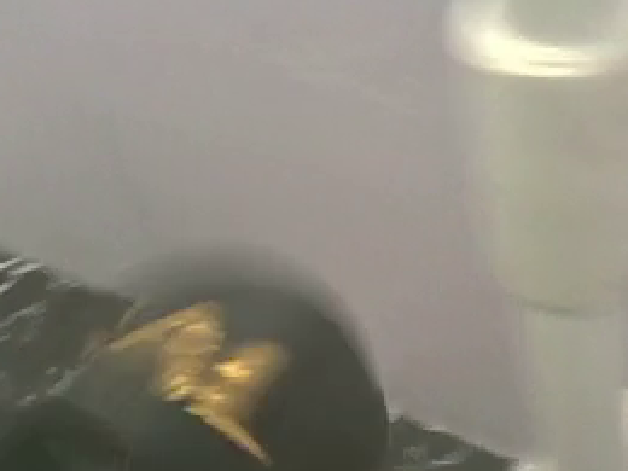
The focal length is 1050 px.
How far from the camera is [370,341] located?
2.240ft

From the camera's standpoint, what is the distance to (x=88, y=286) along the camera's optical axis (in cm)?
86.6

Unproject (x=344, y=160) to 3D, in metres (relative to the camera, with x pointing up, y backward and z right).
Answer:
(0.040, -0.580, 0.016)

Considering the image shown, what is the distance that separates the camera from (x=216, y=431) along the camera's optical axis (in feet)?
0.407

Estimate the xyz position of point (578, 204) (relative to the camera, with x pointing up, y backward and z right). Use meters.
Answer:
(0.006, -0.197, 0.049)

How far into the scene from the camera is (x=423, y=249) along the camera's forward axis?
0.591m

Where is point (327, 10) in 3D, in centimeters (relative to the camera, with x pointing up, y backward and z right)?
(10.7, -51.2, 0.6)

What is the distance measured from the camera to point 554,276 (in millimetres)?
213

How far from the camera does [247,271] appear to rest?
0.711m

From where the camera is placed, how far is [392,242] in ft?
1.981

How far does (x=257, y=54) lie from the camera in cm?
56.1

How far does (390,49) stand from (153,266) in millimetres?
334

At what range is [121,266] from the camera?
813 millimetres
